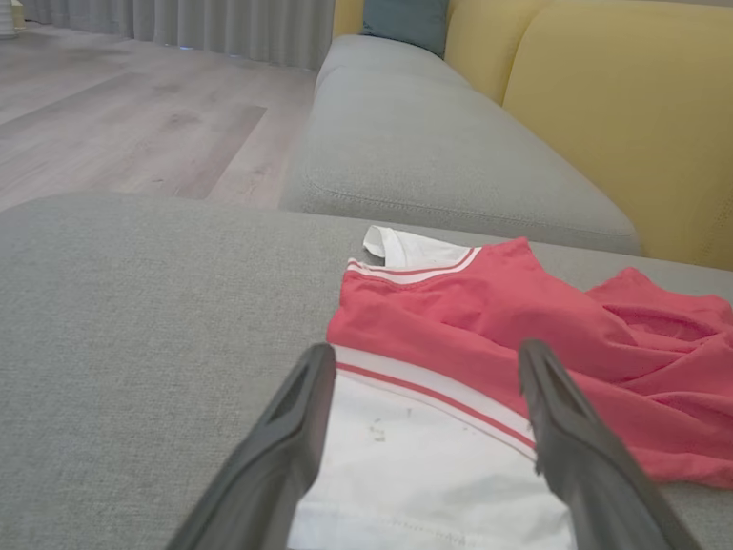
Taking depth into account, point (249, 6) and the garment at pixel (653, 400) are 378.7 cm apart.
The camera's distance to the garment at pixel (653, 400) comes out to 23.1 cm.
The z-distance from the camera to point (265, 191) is 148.6 cm.
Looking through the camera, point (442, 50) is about 259.5 cm away.
